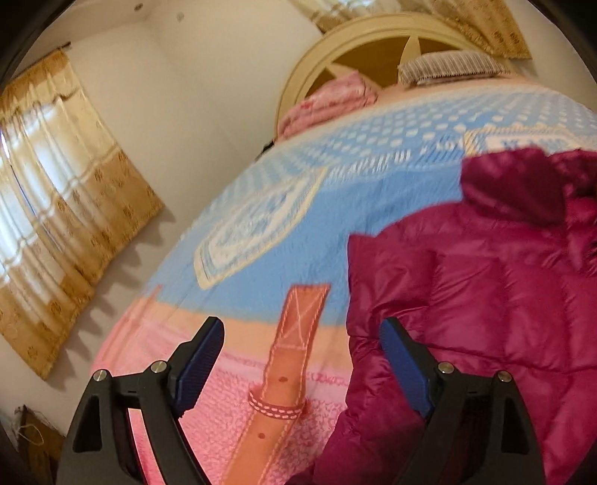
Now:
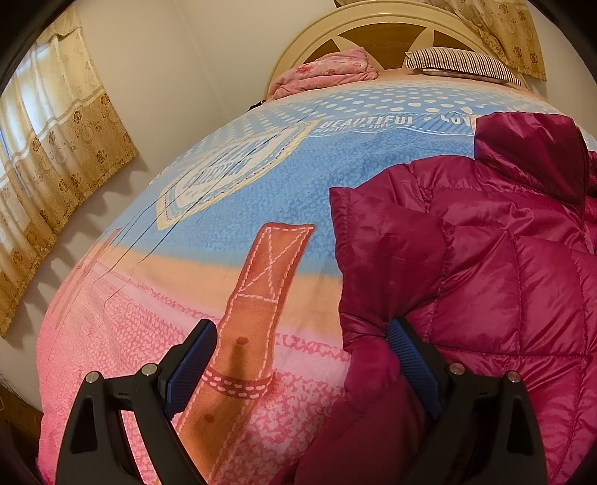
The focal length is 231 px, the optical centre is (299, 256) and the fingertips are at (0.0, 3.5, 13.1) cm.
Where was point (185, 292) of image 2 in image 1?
[235, 345]
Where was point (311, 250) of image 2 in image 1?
[328, 305]
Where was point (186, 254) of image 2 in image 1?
[231, 313]
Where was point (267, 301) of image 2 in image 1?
[299, 348]
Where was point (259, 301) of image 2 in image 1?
[293, 349]
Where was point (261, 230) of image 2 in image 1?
[289, 291]
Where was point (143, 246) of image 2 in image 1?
[191, 305]
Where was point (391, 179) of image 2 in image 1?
[388, 234]
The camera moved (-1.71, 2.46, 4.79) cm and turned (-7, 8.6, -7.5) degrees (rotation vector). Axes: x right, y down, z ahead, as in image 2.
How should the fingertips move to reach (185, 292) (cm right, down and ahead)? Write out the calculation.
Match in image 1: (235, 345)
Lens distortion: too large to triangulate
Depth ~ 16.8 cm
Right of the camera ~ -9.2 cm
Down from the camera ~ 2.8 cm
From the fingertips = (right, down, depth) - fingertips = (-9.2, 2.8, 16.8) - (0.0, 3.5, 13.1) = (-9.2, -0.7, 3.7) cm
Between the fingers? no
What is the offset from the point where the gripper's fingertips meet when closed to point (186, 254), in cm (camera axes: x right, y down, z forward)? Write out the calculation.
Match in image 1: (231, 313)
Lens distortion: too large to triangulate
Depth ~ 20.4 cm
Right of the camera ~ -10.9 cm
Down from the camera ~ -0.2 cm
From the fingertips = (right, down, depth) - fingertips = (-10.9, -0.2, 20.4) - (0.0, 3.5, 13.1) = (-10.9, -3.7, 7.3) cm
Between the fingers? no
